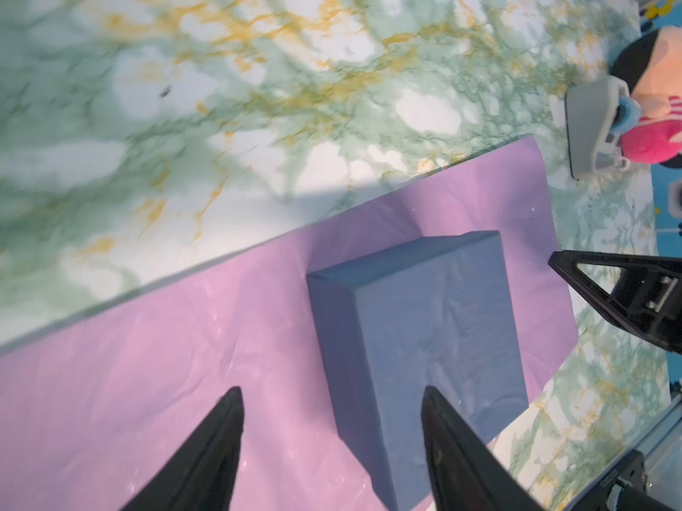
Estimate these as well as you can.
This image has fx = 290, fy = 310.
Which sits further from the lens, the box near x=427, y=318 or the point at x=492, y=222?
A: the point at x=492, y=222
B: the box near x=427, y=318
A
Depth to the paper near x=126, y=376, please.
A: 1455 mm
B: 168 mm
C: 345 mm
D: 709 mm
B
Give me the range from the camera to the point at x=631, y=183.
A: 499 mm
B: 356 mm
A
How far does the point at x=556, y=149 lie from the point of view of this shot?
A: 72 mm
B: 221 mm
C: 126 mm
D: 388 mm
D
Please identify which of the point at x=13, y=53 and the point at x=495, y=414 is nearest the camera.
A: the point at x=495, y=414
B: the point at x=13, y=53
B
